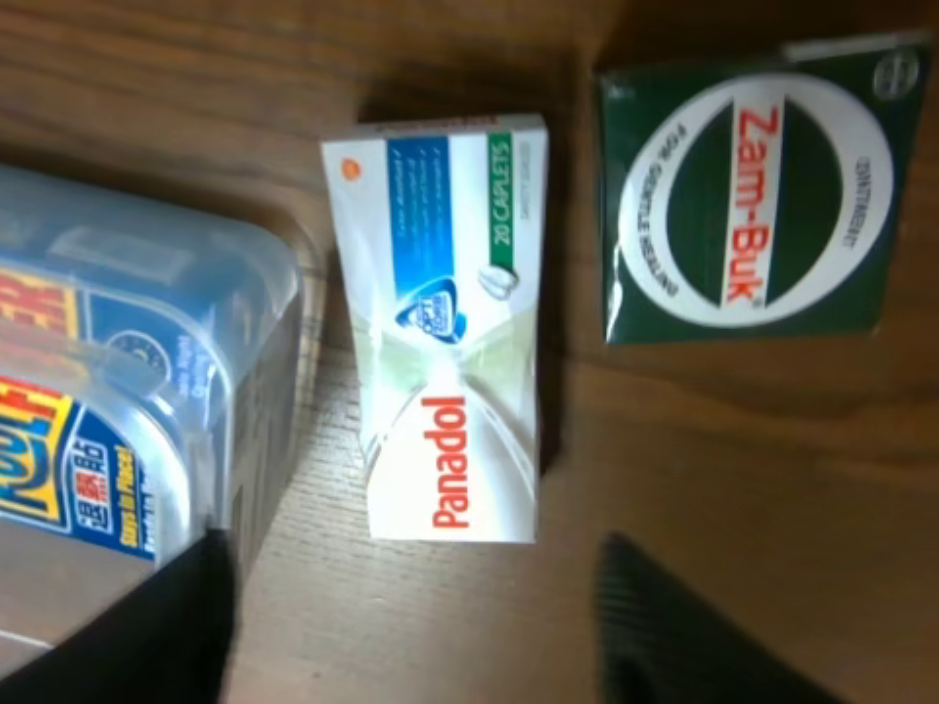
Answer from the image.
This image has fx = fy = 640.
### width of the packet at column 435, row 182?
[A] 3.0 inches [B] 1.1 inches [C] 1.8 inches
[C]

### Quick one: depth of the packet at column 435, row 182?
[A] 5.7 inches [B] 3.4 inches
[A]

